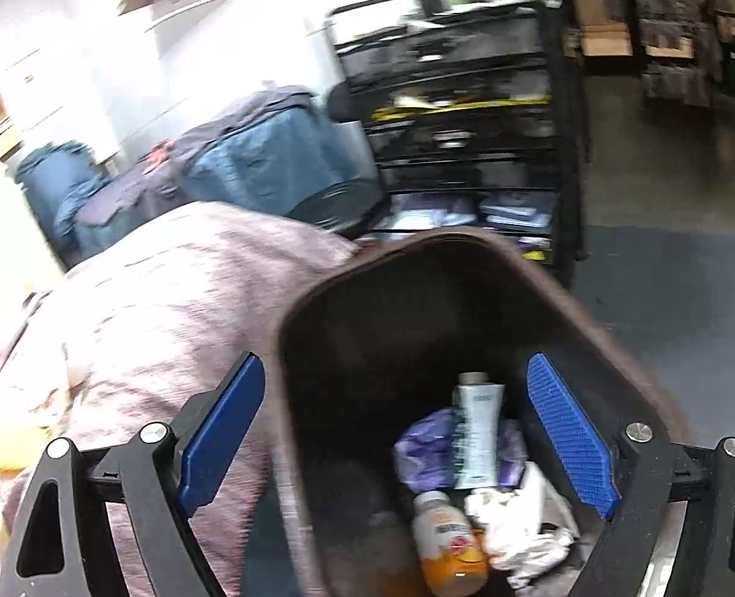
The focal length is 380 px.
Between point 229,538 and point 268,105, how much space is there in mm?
1103

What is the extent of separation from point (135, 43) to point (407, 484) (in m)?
2.37

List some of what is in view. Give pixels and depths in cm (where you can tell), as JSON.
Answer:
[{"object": "pink cover", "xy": [150, 332], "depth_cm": 25.8}, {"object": "black wire rack", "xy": [457, 130]}, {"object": "small orange bottle", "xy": [451, 553], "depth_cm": 30.3}, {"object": "pale tube", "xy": [479, 437], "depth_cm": 37.5}, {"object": "purple wrapper", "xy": [424, 455], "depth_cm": 42.7}, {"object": "dark brown bin", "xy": [298, 351], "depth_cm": 30.9}]

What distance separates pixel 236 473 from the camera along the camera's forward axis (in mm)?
229

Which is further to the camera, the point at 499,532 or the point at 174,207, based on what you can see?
the point at 174,207

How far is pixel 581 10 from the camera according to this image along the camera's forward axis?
2256mm

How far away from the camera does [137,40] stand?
143.3 cm

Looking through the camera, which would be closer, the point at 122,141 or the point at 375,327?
the point at 375,327

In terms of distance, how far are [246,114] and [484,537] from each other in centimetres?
111.8

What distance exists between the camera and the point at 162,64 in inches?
58.28

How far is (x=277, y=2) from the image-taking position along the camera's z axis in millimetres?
962

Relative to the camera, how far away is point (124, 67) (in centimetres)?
166.6

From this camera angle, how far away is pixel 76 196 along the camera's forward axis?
70.08 inches

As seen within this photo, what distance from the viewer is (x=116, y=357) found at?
24.7cm

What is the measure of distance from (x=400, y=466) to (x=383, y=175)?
508mm

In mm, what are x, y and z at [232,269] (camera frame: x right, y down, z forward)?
(-123, -24, 329)

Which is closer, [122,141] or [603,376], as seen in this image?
[603,376]

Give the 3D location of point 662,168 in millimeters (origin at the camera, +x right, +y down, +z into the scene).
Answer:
(1382, -578, 1291)
